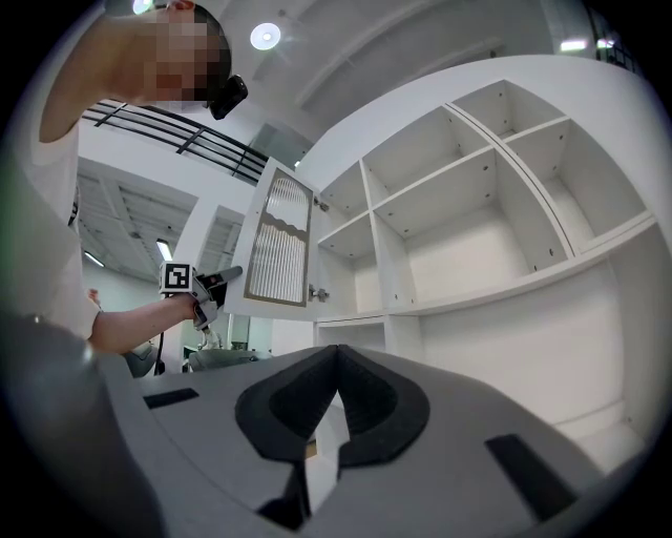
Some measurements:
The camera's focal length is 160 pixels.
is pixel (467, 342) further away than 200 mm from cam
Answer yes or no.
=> Yes
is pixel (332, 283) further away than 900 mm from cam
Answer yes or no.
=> No
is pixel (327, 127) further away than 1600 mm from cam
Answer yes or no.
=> Yes
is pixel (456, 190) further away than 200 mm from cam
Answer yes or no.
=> Yes
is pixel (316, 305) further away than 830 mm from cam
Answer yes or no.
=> No
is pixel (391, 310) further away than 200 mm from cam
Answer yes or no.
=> Yes
